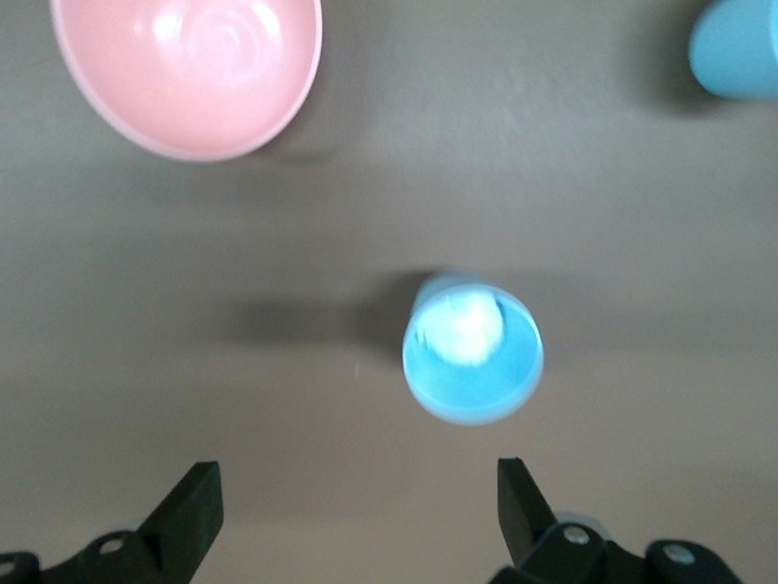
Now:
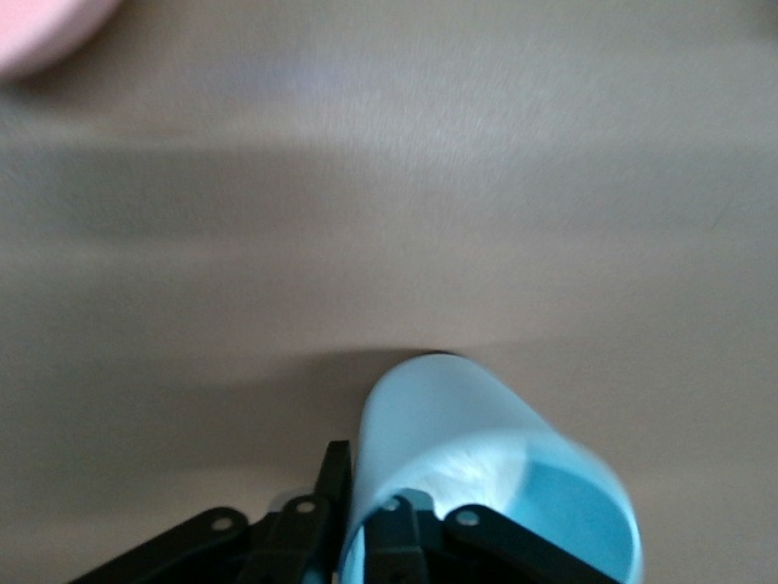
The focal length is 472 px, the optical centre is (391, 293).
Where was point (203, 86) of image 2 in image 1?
[327, 142]
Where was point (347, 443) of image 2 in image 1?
on the gripper
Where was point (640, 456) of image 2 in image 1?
[573, 354]
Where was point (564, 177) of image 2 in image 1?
[515, 183]
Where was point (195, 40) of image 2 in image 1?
[324, 121]
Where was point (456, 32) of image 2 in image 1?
[452, 111]
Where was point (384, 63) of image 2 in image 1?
[415, 128]
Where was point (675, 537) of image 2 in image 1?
[602, 411]
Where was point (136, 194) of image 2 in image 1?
[294, 194]
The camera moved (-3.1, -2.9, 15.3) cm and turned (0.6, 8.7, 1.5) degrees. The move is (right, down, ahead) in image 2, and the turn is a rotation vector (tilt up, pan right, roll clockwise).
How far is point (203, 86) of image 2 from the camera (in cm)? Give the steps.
Same point in image 1: (327, 142)
Lens distortion: small
Corrected for the turn = (327, 142) rotated by (-0.6, -8.7, -1.5) degrees = (248, 145)
Disparity in y = 145 - 86 = 59 px
Pixels from centre = 145 - 293 = -148 px
Depth = (focal length * move down - pixels from centre * move ahead) / disparity = (472 * (-2.9) - (-148) * 15.3) / 59 = (-1368.8 - (-2264.4)) / 59 = 895.6 / 59 = 15.2 cm
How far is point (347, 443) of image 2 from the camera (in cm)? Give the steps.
Same point in image 1: it moves with the camera, so can't triangulate
Estimated depth ~ 15.9 cm
